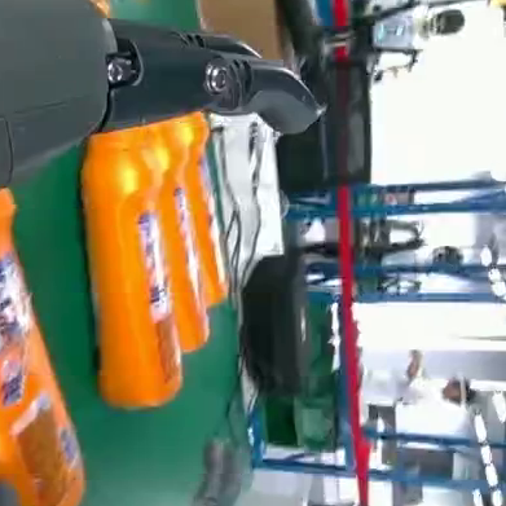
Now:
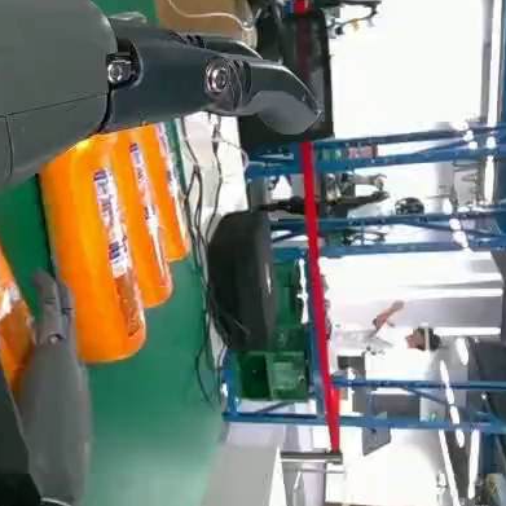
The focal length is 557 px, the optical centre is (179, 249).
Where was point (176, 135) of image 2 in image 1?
[217, 177]
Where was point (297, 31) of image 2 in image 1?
[337, 77]
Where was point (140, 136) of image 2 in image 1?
[184, 180]
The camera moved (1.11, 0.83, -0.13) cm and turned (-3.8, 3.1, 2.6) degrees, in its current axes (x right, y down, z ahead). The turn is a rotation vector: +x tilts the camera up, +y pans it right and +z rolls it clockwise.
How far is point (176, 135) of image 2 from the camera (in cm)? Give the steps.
In image 1: (217, 177)
Lens distortion: small
Without the rotation = (217, 177) rotated by (3.8, -3.1, -2.6) degrees = (183, 138)
Disparity in x = 183 − 176 = 7 px, too small to triangulate
Estimated depth ≈ 90.2 cm
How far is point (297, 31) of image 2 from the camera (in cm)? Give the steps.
In image 1: (337, 77)
Lens distortion: small
Without the rotation = (337, 77) rotated by (3.8, -3.1, -2.6) degrees = (299, 32)
Disparity in x = 299 − 297 = 2 px, too small to triangulate
Estimated depth ≈ 190.1 cm
